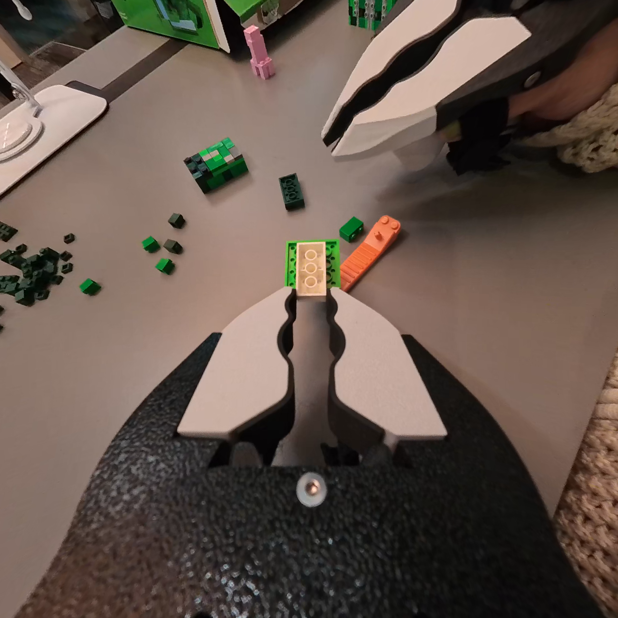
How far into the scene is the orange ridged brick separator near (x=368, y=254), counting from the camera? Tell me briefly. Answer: The orange ridged brick separator near (x=368, y=254) has a depth from the camera of 18.1 centimetres.
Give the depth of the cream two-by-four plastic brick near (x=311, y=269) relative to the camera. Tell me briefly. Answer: The cream two-by-four plastic brick near (x=311, y=269) has a depth from the camera of 14.3 centimetres.
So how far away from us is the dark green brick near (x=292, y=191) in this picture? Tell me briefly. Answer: The dark green brick near (x=292, y=191) appears at a camera distance of 21.7 centimetres.
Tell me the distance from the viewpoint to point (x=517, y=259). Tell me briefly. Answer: Point (x=517, y=259) sits 16.9 centimetres from the camera.
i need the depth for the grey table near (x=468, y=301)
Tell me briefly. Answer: The estimated depth of the grey table near (x=468, y=301) from the camera is 16.3 centimetres.
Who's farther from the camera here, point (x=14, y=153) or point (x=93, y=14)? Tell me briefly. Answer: Seen from the camera, of point (x=14, y=153) and point (x=93, y=14) the further one is point (x=93, y=14).
